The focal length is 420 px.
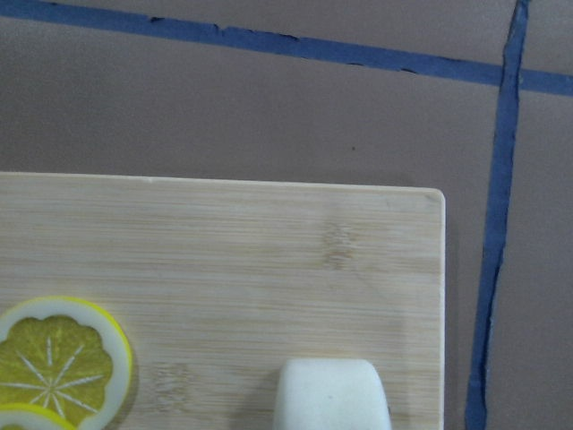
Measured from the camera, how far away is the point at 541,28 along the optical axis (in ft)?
0.628

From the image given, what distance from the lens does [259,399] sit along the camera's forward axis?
6.39 inches

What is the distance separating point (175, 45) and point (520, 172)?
0.165 meters

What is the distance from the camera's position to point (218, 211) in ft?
0.554

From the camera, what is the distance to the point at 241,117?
0.611ft

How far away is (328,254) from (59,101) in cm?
13.7

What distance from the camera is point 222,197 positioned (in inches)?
6.67

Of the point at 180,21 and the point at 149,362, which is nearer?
the point at 149,362

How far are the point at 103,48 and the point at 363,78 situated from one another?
0.119m

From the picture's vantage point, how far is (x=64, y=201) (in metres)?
0.169

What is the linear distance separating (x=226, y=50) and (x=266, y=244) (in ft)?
0.299

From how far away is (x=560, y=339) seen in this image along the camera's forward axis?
0.585ft

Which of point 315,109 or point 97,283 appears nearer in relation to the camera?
point 97,283

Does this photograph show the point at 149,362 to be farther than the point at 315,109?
No

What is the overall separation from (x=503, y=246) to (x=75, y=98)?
0.201m

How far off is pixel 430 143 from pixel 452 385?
0.105m

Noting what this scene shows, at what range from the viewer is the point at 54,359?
6.31 inches

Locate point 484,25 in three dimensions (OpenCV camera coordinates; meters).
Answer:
(0.091, -0.088, 0.191)

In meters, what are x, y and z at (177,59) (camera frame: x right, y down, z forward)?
(-0.049, -0.071, 0.189)

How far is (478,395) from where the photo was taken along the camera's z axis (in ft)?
0.577

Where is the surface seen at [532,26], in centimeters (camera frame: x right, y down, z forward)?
(11.3, -8.8, 19.1)
